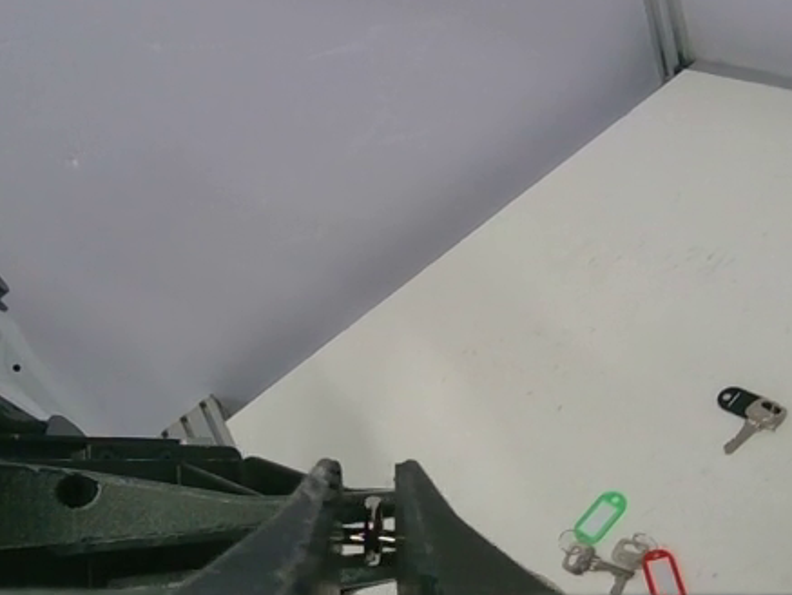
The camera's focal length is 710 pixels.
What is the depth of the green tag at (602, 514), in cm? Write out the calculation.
Real span ≈ 4.9 cm
Endpoints: (579, 541), (621, 494)
Span in pixels = √((621 − 579)² + (541 − 494)²) = 63 px
Depth = focal length × real span ÷ span in pixels = 710 × 4.9 ÷ 63 = 55.2 cm
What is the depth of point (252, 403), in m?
0.828
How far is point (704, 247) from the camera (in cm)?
65.3
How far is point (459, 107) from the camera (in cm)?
81.7
